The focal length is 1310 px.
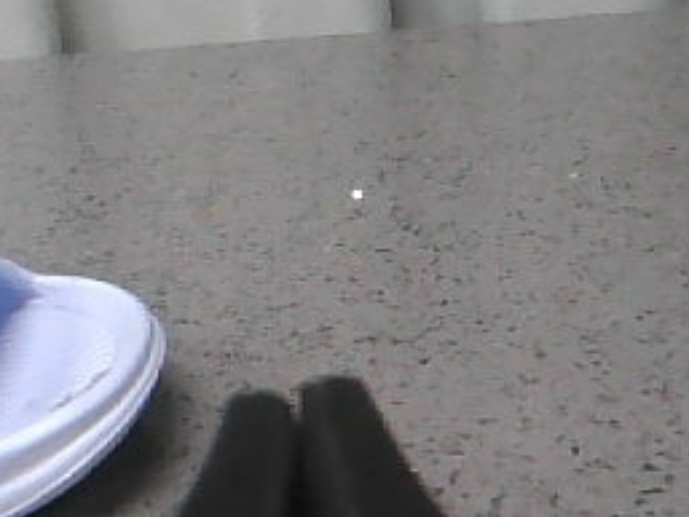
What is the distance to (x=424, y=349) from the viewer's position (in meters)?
0.35

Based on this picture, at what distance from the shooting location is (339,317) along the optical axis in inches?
14.46

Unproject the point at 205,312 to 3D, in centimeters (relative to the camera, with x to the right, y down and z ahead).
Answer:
(-4.0, 1.5, 37.8)

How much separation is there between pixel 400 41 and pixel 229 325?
0.28m

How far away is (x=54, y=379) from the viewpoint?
31.6cm

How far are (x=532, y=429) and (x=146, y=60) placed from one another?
0.37m

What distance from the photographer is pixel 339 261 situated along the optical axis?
0.40 m

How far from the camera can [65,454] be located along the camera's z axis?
28.0cm

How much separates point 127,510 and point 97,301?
0.196 feet

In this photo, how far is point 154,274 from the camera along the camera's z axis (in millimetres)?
403

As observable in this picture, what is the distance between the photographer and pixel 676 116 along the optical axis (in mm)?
489

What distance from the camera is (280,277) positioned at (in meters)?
0.40

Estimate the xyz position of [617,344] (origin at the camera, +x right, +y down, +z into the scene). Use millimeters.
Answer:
(70, 21, 342)

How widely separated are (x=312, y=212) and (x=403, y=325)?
0.09 m

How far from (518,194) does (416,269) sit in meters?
0.06

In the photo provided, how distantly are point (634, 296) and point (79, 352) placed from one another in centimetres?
15.1

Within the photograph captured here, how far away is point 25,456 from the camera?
27.8 centimetres

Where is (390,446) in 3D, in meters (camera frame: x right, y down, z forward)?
(0.003, 0.014, 0.103)
